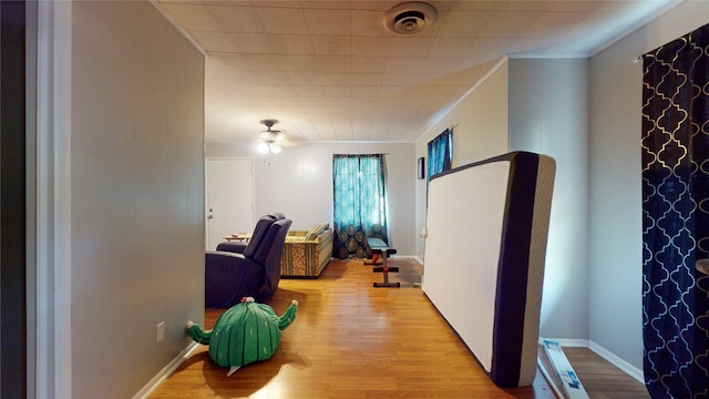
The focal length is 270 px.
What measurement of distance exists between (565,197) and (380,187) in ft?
11.3

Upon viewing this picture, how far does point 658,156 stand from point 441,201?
150 cm

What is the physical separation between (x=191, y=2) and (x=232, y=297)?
2.60m

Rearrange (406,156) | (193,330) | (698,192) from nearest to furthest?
1. (698,192)
2. (193,330)
3. (406,156)

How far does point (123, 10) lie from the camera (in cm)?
139

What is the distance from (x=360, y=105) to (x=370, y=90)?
0.50m

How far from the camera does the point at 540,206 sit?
1.64 meters

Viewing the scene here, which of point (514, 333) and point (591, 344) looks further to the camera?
point (591, 344)

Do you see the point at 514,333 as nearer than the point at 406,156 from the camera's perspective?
Yes

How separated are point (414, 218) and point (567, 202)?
3374 mm

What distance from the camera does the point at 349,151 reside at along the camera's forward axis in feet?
18.1

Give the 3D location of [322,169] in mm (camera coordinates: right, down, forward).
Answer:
(-641, -619, 5539)

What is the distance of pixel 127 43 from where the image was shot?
1.42 metres

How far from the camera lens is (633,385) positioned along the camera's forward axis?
178cm

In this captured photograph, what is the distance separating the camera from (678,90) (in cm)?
155

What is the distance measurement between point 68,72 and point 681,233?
3.14 metres

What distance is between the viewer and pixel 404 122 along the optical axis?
4.12 metres

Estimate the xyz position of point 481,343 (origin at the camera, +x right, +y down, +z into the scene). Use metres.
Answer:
(0.87, 0.98, 1.86)

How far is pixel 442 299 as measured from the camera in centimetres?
263

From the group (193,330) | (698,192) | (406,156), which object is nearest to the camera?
(698,192)

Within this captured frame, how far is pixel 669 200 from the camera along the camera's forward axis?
1.59 m

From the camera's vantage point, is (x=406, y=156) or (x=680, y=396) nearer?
(x=680, y=396)

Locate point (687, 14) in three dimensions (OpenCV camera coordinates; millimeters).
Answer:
(1894, -1049, 1552)
